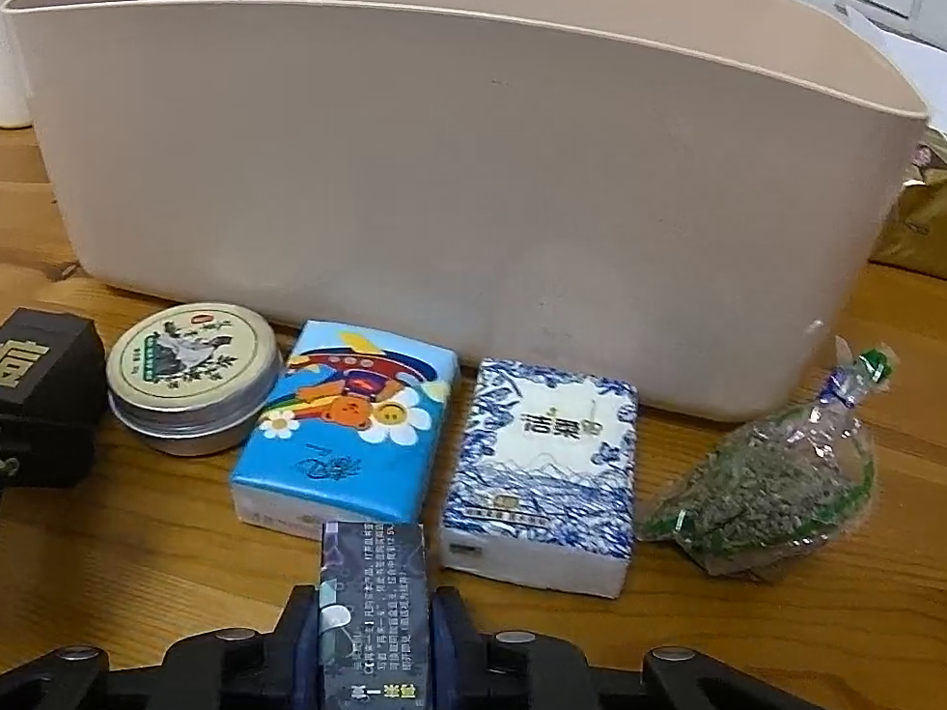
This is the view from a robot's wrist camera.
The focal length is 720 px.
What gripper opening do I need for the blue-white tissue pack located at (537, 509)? 45mm.
